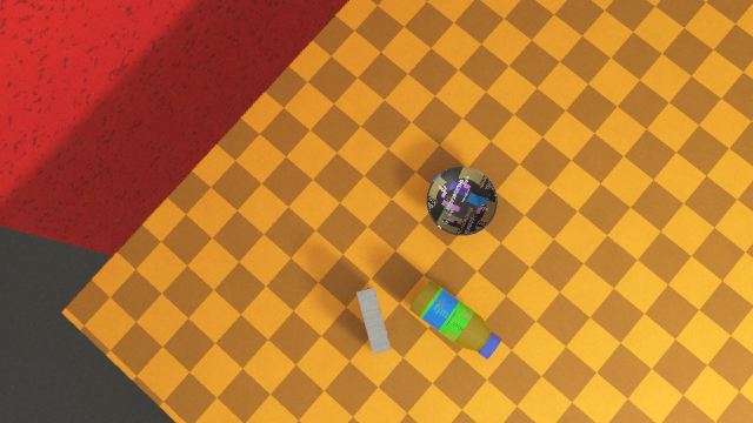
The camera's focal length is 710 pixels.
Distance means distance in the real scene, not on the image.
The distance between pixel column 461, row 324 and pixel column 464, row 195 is 163 mm.
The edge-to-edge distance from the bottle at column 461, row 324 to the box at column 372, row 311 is 33 mm.
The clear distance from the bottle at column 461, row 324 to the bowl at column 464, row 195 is 60 mm.
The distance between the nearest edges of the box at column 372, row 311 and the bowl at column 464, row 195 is 106 mm.
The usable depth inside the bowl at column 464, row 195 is 23 mm.
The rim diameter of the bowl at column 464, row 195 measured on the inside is 81 mm.
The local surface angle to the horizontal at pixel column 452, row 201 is 0 degrees.
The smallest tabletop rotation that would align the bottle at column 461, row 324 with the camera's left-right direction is 36 degrees.
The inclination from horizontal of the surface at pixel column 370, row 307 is 1 degree.
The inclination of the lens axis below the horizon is 80 degrees.
